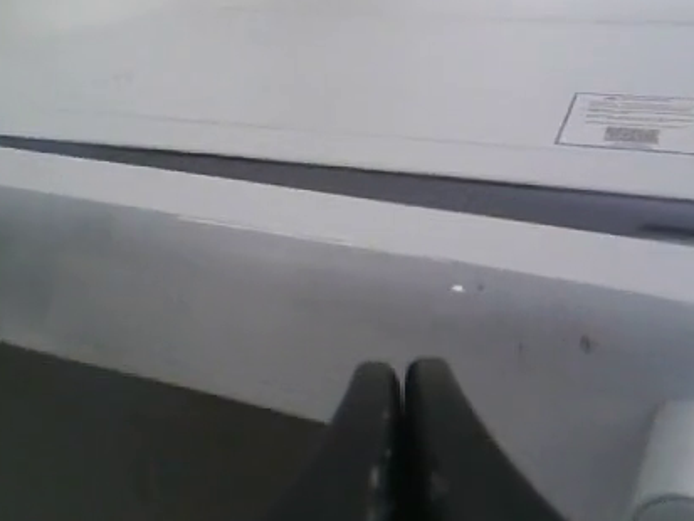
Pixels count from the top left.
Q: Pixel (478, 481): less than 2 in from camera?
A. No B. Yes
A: A
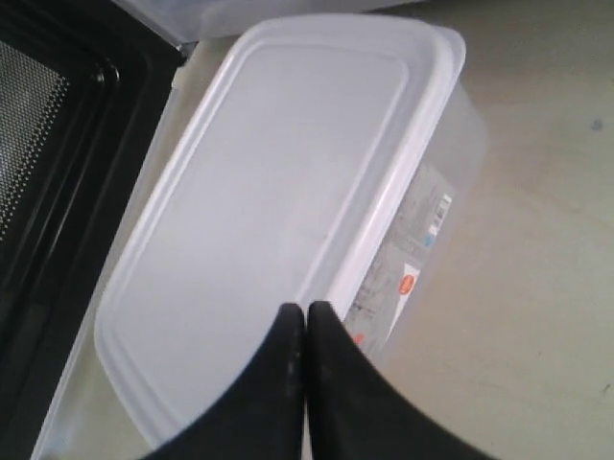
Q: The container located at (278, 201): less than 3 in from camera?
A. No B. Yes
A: A
